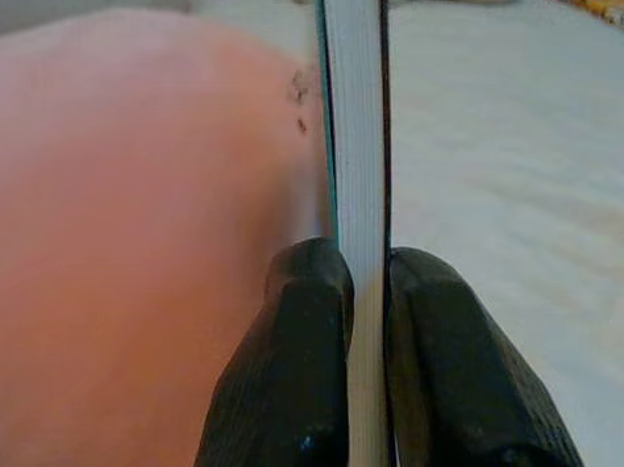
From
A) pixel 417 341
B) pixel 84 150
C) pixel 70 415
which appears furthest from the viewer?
pixel 84 150

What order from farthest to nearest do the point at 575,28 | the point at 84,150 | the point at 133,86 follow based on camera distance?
the point at 575,28 > the point at 133,86 > the point at 84,150

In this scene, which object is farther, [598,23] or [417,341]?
[598,23]

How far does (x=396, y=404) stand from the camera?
0.258 feet

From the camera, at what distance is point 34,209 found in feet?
0.603

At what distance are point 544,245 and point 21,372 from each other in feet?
1.141

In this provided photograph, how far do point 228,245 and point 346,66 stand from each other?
0.425ft

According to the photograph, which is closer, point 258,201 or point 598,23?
point 258,201

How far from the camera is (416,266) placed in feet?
0.284

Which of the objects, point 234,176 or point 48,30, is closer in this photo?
point 234,176

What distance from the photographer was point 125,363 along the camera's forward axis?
166 millimetres

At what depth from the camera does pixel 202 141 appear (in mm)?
237

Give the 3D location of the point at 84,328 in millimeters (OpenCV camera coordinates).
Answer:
(-69, 29, 165)

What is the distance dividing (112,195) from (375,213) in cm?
13.6

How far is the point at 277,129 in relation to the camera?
0.275 m

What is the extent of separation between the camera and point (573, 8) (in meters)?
1.024

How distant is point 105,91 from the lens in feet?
0.793

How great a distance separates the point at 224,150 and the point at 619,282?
280 mm

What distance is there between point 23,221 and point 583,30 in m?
0.979

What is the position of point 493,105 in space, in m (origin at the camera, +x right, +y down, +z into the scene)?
(0.212, -0.150, 0.624)

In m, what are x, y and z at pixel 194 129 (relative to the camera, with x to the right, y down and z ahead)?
(-0.053, -0.046, 0.240)

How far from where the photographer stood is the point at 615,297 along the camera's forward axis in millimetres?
345
